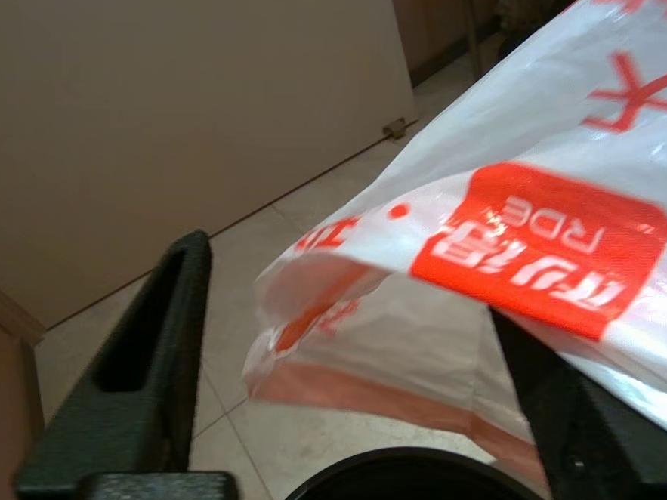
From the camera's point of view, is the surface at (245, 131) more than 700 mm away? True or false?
True
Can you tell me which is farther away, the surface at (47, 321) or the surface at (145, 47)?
surface at (47, 321)
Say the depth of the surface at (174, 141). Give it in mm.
928
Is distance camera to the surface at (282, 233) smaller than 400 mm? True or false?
False
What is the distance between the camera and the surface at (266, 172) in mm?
1046
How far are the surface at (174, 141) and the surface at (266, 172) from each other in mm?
205
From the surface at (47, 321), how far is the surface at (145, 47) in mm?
606
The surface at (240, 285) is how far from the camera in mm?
947
